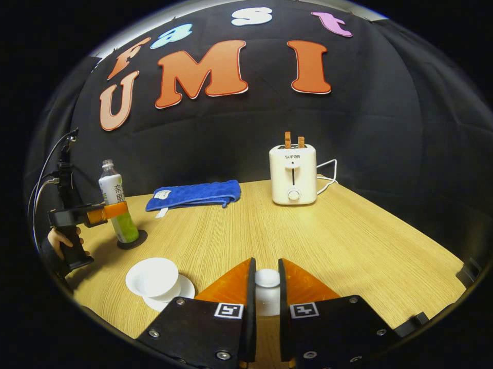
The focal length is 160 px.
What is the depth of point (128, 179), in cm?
59.8
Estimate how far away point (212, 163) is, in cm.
63.1
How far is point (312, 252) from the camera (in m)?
0.241
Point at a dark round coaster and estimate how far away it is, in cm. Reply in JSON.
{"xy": [130, 245], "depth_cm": 26.0}
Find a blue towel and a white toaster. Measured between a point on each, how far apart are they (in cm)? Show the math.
Blue towel: at (219, 192), depth ≈ 52.0 cm
White toaster: at (291, 160), depth ≈ 39.5 cm
Gap in the image plane ≈ 23.5 cm
Depth gap = 52.0 - 39.5 = 12.5 cm
Distance = √(gap in the image plane² + depth gap²) = √(23.5² + 12.5²) = 26.6 cm
